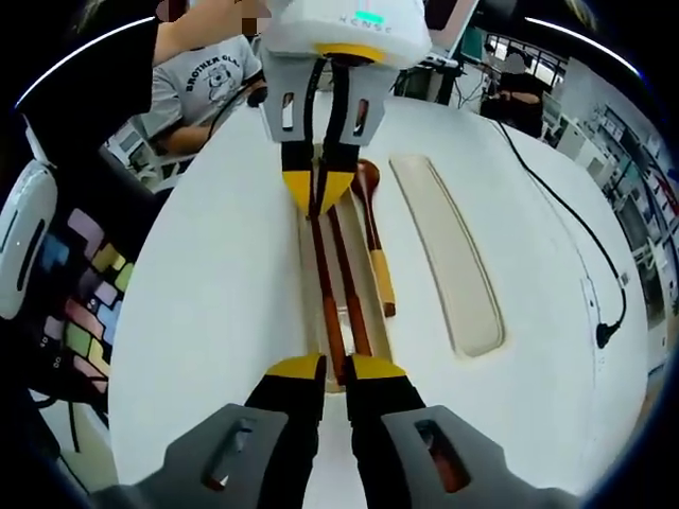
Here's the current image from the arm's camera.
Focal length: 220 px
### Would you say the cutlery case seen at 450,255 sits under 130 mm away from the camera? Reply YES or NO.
NO

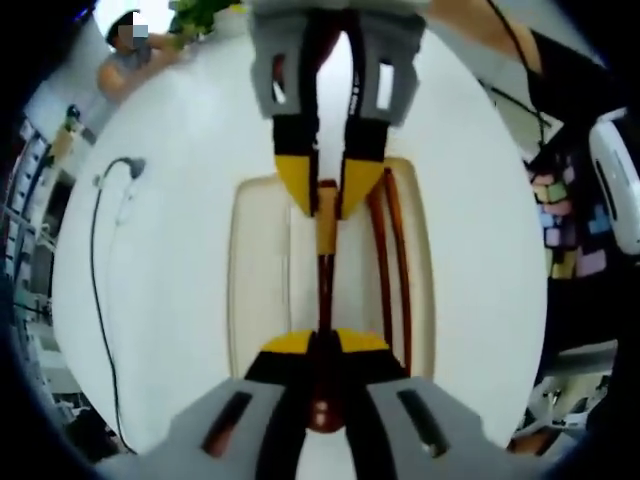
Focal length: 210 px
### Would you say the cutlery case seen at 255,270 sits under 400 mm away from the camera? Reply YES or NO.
YES

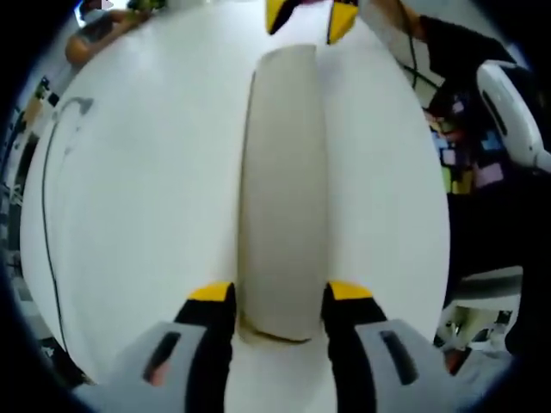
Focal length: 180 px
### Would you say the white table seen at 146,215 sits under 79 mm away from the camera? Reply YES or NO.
NO

